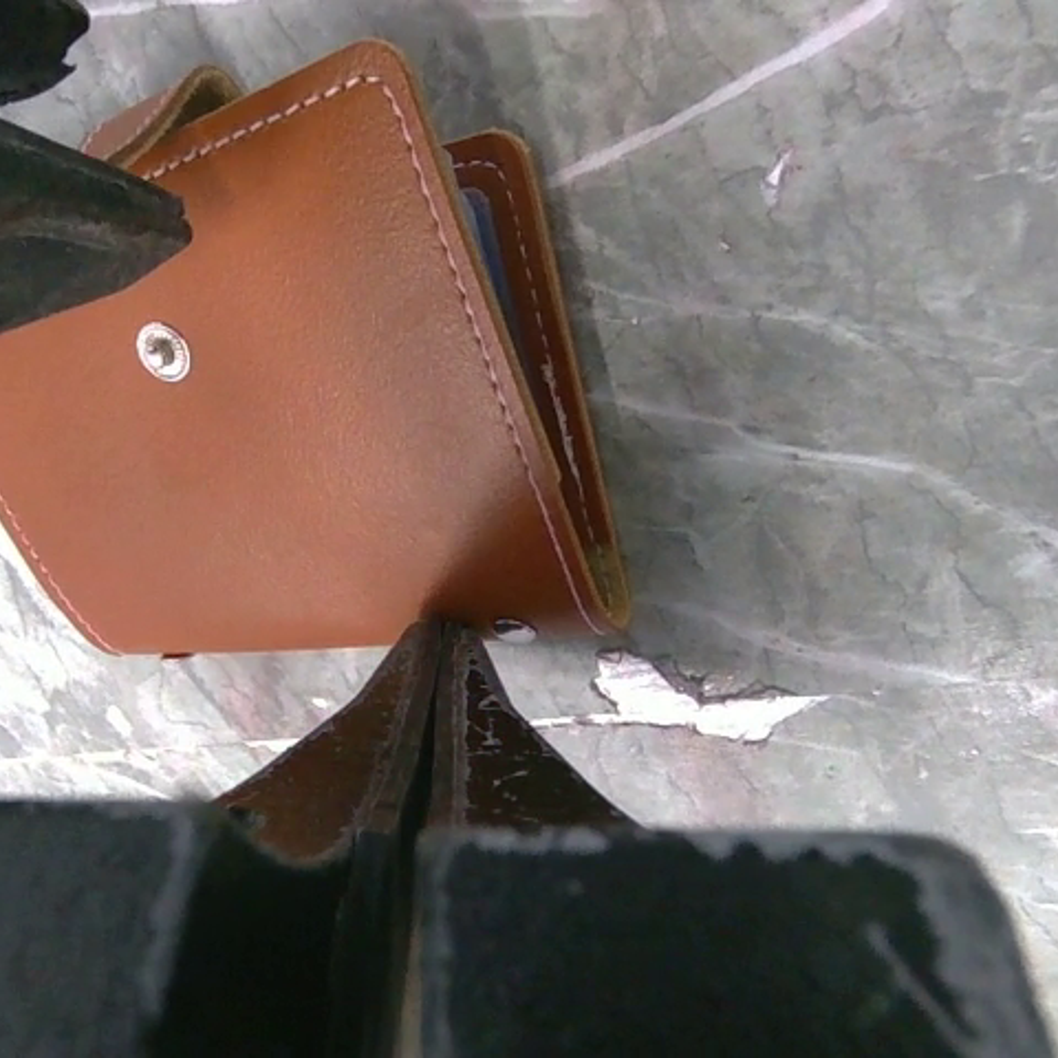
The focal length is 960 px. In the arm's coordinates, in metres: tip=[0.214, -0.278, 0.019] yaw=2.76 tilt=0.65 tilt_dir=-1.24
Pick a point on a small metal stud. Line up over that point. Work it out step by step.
Small metal stud: at (162, 342)
Where the gripper would land: (476, 619)
Offset right in the image ~ -0.040 m
Offset up in the image ~ 0.045 m
Image right, in the arm's axes = (cos(yaw), sin(yaw)) = (cos(2.76), sin(2.76)) = (-0.928, 0.372)
Image up, in the arm's axes = (-sin(yaw), cos(yaw)) = (-0.372, -0.928)
Move = offset right * image right + offset up * image up = -0.040 * (-0.928, 0.372) + 0.045 * (-0.372, -0.928) = (0.020, -0.057) m
Target = tip + move = (0.214, -0.278) + (0.020, -0.057) = (0.234, -0.335) m
Length of the move = sqrt(0.020**2 + (-0.057)**2) = 0.060 m
Lined up to begin with (within 0.02 m)? 0.060 >= 0.02, so no
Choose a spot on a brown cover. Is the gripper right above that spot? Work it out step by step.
Brown cover: at (322, 494)
Where the gripper would land: (476, 619)
Offset right in the image ~ -0.017 m
Offset up in the image ~ 0.024 m
Image right, in the arm's axes = (cos(yaw), sin(yaw)) = (cos(2.76), sin(2.76)) = (-0.928, 0.372)
Image up, in the arm's axes = (-sin(yaw), cos(yaw)) = (-0.372, -0.928)
Move = offset right * image right + offset up * image up = -0.017 * (-0.928, 0.372) + 0.024 * (-0.372, -0.928) = (0.007, -0.029) m
Target = tip + move = (0.214, -0.278) + (0.007, -0.029) = (0.221, -0.307) m
Length of the move = sqrt(0.007**2 + (-0.029)**2) = 0.030 m
Lined up (within 0.02 m)? 0.030 >= 0.02, so no
